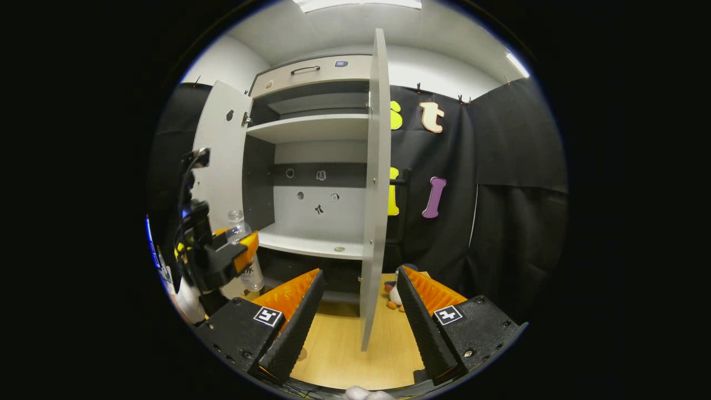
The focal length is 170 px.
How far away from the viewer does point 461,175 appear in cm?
94.0

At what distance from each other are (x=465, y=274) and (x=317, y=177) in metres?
1.24

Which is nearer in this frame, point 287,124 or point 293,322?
point 293,322

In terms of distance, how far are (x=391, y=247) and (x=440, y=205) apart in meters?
0.44

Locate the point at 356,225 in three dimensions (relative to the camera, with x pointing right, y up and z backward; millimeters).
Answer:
(5, -116, -684)

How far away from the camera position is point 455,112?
874 millimetres

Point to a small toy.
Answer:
(393, 293)

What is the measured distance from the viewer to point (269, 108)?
1.838 feet

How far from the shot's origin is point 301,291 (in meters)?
0.10

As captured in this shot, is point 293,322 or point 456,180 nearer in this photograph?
point 293,322

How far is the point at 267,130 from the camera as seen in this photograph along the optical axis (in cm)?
47.3

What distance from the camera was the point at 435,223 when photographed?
99.6cm

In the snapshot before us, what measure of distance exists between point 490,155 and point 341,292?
3.928 ft

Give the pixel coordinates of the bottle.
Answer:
(239, 223)

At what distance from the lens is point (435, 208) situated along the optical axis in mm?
983

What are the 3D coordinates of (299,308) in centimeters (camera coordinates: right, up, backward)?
(-3.6, -7.6, -7.8)

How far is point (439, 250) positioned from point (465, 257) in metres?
0.26

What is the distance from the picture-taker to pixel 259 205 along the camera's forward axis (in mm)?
620

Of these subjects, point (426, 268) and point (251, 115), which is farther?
point (426, 268)
